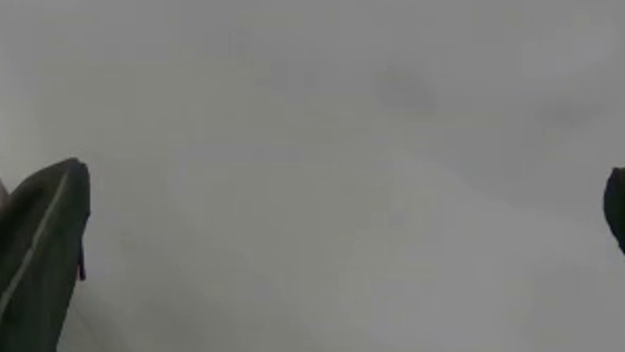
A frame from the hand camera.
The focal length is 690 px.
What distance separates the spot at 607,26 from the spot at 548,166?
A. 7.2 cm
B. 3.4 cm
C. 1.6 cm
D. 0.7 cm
A
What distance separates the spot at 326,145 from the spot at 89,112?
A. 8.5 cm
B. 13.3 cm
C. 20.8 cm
B
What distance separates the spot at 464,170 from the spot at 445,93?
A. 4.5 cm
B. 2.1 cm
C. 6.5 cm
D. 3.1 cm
A
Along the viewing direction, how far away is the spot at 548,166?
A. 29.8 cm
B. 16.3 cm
A
